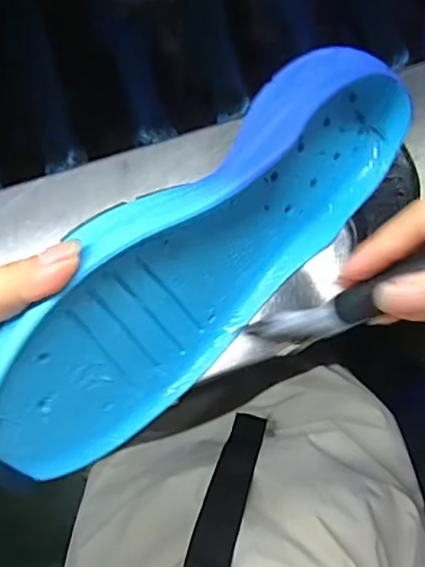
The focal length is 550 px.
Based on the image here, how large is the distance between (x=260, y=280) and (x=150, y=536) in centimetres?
26.4

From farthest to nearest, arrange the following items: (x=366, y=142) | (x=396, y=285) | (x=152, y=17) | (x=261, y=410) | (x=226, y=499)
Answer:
(x=261, y=410) → (x=152, y=17) → (x=226, y=499) → (x=366, y=142) → (x=396, y=285)

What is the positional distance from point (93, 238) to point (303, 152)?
12.6 centimetres

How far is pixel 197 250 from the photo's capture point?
0.945 feet

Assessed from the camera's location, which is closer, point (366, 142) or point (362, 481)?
point (366, 142)

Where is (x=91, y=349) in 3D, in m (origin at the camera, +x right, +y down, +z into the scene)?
(-0.053, 0.032, 0.267)

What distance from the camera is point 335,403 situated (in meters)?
0.546

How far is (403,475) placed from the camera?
483mm

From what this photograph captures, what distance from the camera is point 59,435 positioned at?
26.1 centimetres

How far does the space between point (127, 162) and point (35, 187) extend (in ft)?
0.293

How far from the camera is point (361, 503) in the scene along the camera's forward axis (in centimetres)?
39.7

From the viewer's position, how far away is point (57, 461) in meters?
0.260

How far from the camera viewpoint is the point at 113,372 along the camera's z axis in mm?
279

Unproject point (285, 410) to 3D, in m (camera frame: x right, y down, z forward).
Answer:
(0.080, 0.136, 0.568)

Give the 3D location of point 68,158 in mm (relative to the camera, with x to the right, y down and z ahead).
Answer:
(-142, -127, 623)

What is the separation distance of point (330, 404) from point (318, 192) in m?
0.293

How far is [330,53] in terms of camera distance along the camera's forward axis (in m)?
0.298

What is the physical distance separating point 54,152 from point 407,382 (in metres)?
0.934

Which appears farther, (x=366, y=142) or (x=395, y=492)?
(x=395, y=492)

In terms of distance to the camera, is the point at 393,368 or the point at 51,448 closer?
the point at 51,448

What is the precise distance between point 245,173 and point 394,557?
29.5 centimetres

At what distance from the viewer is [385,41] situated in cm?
63.6

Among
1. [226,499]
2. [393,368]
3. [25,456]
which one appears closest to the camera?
[25,456]
